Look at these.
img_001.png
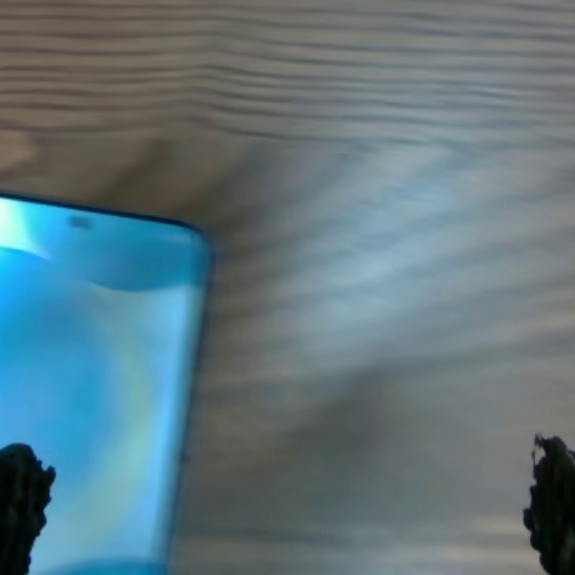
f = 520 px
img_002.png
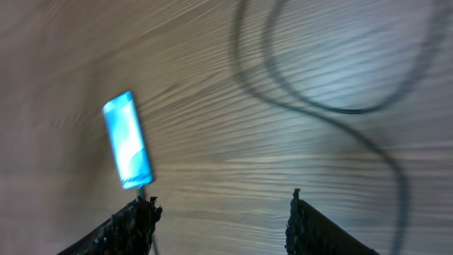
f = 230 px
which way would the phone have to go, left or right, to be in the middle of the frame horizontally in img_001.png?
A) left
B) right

B) right

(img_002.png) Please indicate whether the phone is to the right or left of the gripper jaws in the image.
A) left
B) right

A) left

